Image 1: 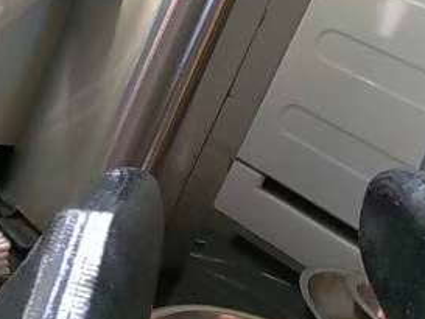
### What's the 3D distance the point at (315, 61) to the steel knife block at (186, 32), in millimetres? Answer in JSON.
{"answer_mm": 293}

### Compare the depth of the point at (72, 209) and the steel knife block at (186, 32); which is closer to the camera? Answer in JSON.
{"answer": "point at (72, 209)"}

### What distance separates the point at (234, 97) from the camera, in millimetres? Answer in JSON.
{"answer_mm": 366}

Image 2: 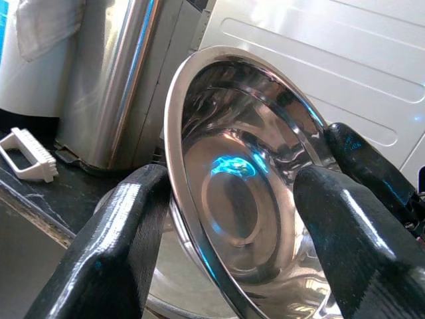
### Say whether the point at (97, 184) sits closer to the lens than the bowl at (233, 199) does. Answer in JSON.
{"answer": false}

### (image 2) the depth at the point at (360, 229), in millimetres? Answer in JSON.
{"answer_mm": 63}

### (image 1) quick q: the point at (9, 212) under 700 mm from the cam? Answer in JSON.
{"answer": true}

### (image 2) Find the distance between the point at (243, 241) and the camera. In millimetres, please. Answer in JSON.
{"answer_mm": 150}

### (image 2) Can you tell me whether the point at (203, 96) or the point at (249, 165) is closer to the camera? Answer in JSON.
{"answer": "point at (203, 96)"}

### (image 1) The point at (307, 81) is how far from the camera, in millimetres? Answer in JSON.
{"answer_mm": 605}

